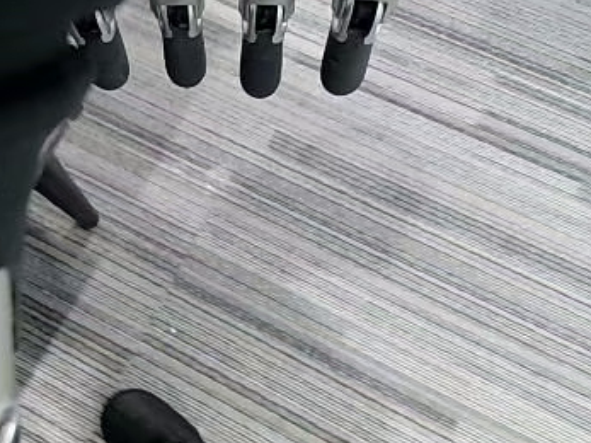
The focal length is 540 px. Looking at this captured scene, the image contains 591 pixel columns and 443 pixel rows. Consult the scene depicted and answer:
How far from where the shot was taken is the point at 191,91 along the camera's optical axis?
65.6cm

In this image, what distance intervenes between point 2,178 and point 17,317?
56.1 cm

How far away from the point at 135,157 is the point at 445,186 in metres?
0.366

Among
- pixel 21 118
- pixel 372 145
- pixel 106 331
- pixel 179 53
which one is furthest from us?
pixel 372 145

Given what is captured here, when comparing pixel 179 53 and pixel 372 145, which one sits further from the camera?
pixel 372 145

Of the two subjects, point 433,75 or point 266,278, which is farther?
point 433,75

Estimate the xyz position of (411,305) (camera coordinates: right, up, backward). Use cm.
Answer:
(12.3, -9.1, -60.4)

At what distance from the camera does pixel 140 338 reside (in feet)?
1.827

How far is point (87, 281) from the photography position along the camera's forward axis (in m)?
0.568

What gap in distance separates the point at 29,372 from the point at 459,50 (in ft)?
2.097

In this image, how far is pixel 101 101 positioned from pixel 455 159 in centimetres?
43.5

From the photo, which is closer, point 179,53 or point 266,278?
point 179,53

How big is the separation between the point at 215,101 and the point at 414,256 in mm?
299

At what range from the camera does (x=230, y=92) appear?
66.1 centimetres

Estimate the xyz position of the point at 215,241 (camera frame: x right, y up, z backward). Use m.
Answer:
(-0.091, -0.022, -0.599)

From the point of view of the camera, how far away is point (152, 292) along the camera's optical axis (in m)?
0.573

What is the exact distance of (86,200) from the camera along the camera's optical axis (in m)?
0.547

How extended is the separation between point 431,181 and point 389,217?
0.070 m

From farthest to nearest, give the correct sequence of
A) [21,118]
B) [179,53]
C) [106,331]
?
1. [106,331]
2. [179,53]
3. [21,118]

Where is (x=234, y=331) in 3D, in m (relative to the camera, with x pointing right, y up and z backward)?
(-0.066, -0.118, -0.571)

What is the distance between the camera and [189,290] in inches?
22.78

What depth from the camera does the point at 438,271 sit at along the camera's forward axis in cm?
62.0

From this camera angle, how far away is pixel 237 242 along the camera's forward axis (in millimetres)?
602
